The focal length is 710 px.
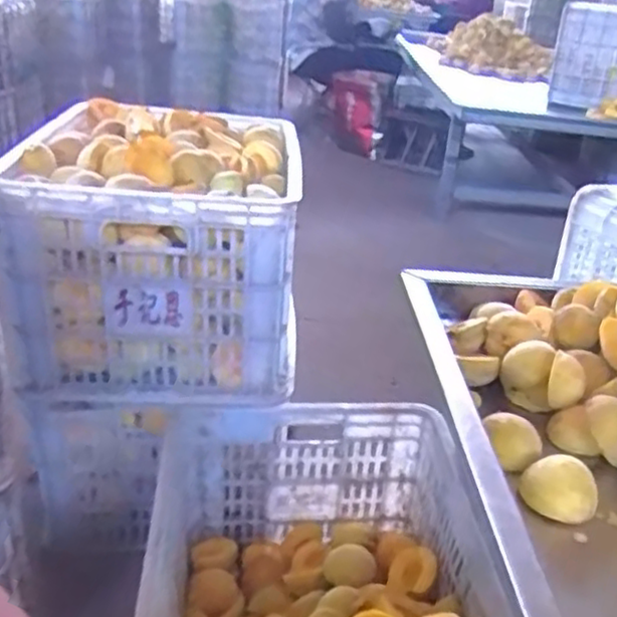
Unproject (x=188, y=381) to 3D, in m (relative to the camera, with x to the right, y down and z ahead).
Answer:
(-0.160, 0.100, 0.974)

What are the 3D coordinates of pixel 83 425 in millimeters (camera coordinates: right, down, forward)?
(-293, 156, 964)

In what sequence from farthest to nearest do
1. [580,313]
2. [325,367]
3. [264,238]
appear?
[325,367]
[264,238]
[580,313]

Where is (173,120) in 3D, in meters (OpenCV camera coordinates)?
(-0.213, -0.299, 1.205)

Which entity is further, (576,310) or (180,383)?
(180,383)

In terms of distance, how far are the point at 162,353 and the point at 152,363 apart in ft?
0.06

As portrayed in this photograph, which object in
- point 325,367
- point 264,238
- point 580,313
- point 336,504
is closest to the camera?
point 580,313

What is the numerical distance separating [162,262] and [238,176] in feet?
0.63

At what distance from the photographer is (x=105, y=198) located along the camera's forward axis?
0.86 meters

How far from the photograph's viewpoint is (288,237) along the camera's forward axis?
0.92 meters

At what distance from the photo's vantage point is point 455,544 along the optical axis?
32.46 inches

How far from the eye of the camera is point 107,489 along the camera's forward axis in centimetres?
101.4

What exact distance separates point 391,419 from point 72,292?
44.0cm

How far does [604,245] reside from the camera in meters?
1.16

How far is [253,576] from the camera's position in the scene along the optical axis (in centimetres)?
95.7

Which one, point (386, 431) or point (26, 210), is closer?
point (26, 210)

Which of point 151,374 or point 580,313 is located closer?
point 580,313

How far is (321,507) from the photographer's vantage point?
1017 mm

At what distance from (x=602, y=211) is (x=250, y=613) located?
0.85 m

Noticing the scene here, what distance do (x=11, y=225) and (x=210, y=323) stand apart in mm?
253

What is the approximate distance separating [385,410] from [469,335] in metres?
0.20

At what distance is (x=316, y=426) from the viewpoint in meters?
0.98

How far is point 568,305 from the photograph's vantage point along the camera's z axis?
0.82 metres
